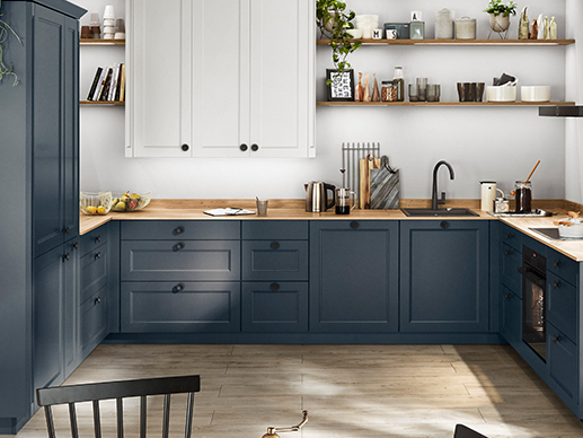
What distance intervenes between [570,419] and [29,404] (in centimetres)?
266

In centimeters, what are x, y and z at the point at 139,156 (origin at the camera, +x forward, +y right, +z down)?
(547, -105, -43)

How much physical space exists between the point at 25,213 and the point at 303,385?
184 centimetres

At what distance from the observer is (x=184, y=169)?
5.85m

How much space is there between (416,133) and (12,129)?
313 centimetres

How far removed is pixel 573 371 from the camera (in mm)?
3917

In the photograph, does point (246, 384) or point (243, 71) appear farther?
point (243, 71)

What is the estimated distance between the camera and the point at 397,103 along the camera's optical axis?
18.2 ft

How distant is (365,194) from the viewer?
18.9 ft

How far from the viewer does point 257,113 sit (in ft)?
17.9

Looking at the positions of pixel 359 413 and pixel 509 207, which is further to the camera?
pixel 509 207

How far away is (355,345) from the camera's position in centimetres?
543

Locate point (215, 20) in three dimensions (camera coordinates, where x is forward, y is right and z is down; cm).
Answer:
(538, -51, -135)

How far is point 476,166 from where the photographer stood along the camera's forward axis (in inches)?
231

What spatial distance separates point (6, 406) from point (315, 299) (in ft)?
7.35

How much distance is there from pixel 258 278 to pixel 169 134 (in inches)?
45.4

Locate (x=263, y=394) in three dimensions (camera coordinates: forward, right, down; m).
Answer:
(4.39, -0.16, 0.95)

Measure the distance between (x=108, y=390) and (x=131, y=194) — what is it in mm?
3681

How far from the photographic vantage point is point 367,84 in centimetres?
569

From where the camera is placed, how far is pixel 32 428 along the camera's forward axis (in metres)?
3.87
